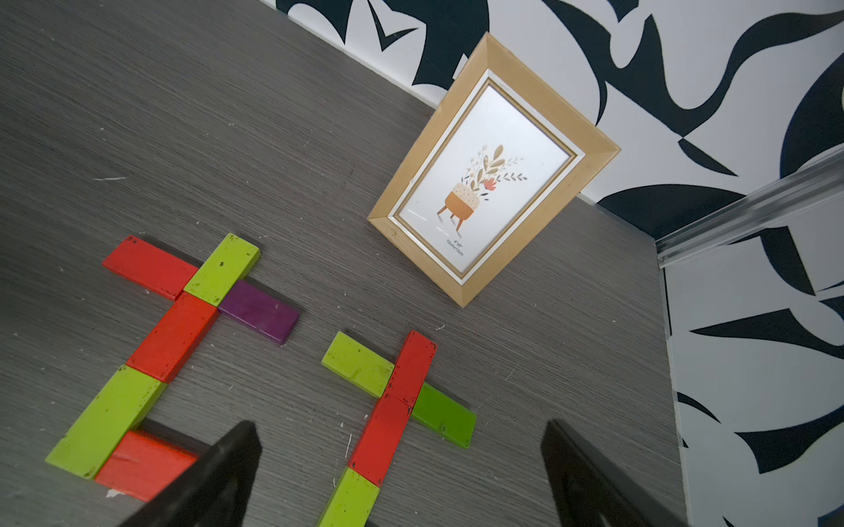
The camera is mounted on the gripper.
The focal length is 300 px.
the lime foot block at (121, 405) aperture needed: 0.030 meters
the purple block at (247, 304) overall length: 0.060 meters
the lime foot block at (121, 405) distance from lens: 0.202 meters
